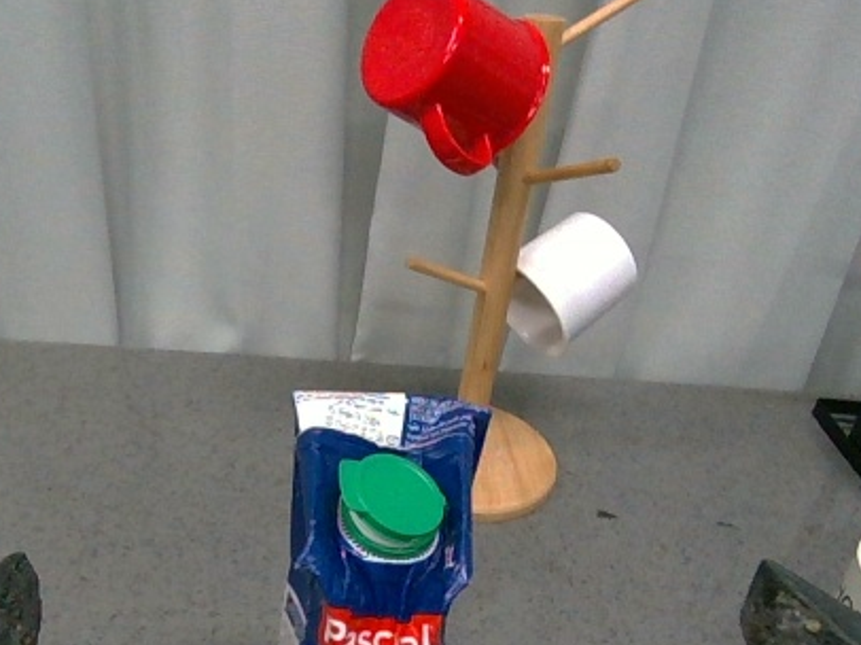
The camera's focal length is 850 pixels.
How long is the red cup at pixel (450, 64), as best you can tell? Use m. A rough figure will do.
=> 0.09
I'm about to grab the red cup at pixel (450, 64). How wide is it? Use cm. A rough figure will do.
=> 6
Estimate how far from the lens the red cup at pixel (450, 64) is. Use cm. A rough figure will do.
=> 39
